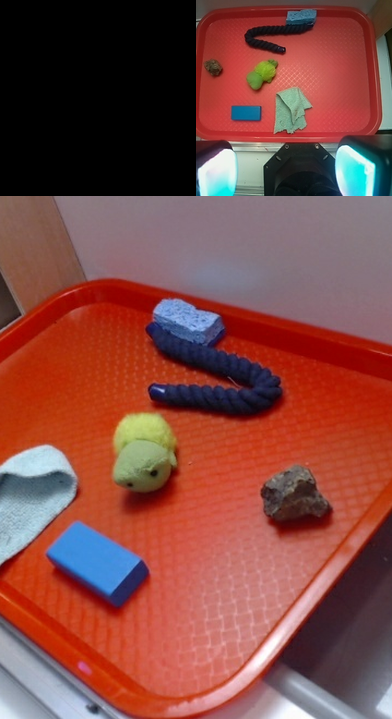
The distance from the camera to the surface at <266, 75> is 27.0 centimetres.
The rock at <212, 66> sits 27.2 centimetres from the camera.
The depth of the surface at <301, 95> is 28.2 centimetres.
